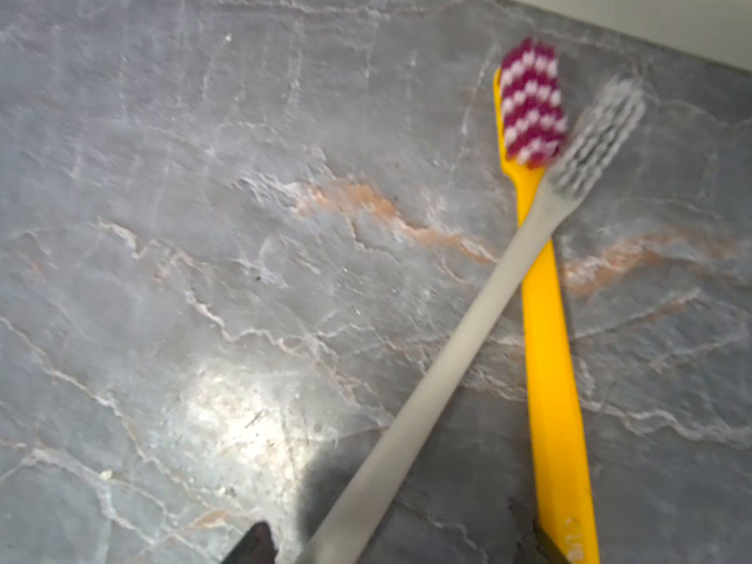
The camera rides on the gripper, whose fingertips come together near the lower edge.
Q: Where along the depth axis is the gray brush located at (437, 365), counting from the camera?
A. 48 mm
B. 101 mm
C. 215 mm
D. 455 mm
A: B
Q: Where along the depth axis is the glossy yellow brush located at (554, 389), counting from the camera?
A. 94 mm
B. 144 mm
A: A
Q: lateral delta fingertips to the glossy yellow brush located at (554, 389)
A. 37 mm to the left
B. 37 mm to the right
A: B
Q: To center the gray brush located at (437, 365) on the gripper's axis, what sideways and vertical motion is required?
A. 11 mm to the right and 32 mm up
B. 11 mm to the right and 32 mm down
A: A
